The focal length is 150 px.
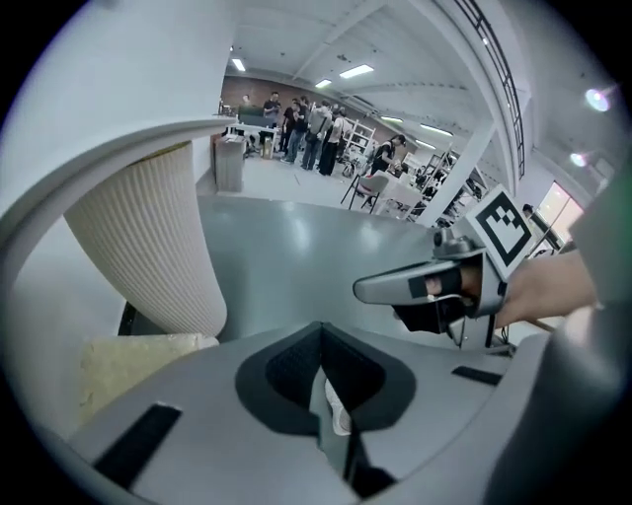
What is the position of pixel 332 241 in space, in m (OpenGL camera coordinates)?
(0.126, 0.101, -1.254)

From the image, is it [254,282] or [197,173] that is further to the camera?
[197,173]

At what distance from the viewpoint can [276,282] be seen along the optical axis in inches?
33.14

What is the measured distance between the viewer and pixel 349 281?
1004 mm

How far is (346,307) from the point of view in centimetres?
86.0

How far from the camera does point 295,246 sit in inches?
43.06

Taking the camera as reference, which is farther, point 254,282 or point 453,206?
point 453,206

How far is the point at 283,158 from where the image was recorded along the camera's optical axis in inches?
146.05

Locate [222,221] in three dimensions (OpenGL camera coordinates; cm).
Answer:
(-74.2, 24.9, -104.9)

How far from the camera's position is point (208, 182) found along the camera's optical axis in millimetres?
1553

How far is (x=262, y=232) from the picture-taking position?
1.10m

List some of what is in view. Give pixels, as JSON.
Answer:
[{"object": "ribbed white cone leg", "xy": [148, 237]}]

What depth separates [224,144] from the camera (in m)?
1.42

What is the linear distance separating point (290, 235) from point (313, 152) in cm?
325.5

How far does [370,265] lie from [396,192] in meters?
1.81

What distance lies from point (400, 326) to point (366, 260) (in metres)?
0.57

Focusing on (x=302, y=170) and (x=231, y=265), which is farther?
(x=302, y=170)

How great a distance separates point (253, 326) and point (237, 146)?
2.01m
